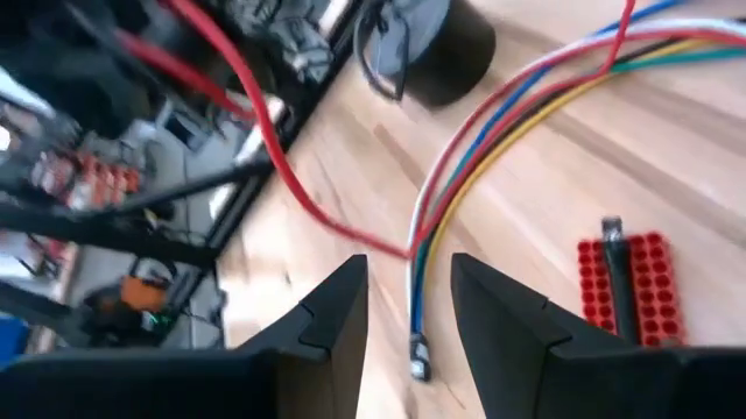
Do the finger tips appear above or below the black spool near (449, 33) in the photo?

below

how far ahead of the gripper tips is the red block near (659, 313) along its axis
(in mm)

72 mm

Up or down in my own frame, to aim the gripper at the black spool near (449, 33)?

up

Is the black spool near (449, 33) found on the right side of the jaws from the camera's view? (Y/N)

Y

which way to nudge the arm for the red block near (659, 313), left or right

right

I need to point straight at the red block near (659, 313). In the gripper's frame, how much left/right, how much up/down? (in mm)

right 143 mm, down 68 mm

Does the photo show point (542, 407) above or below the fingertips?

below

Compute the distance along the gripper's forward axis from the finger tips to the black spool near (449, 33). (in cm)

25.9 cm

